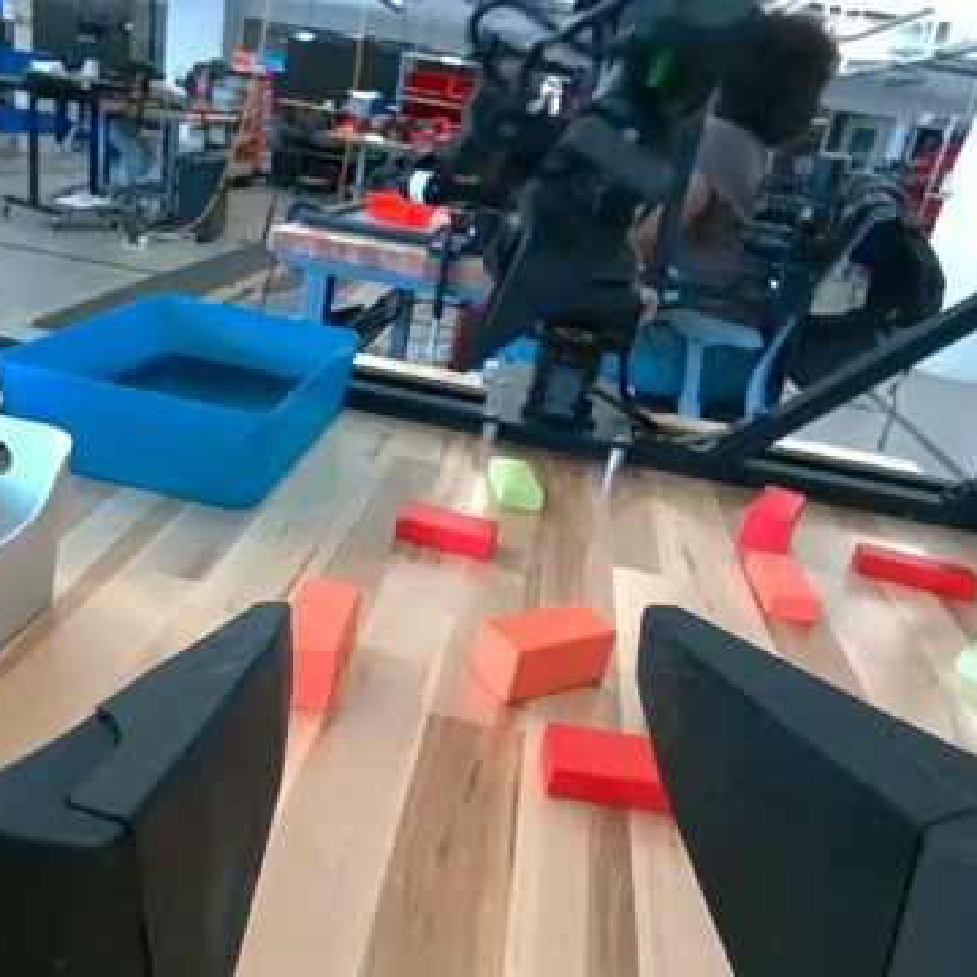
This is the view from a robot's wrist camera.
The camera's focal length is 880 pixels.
I'm aiming for the teal bin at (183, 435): left or right from here?
left
I'm aiming for the orange block at (544, 649): left or right from here?
right
How far does the TCP still need to travel forward to reach the level of the orange block at (544, 649)? Report lengths in cm. Just the number.
25.9
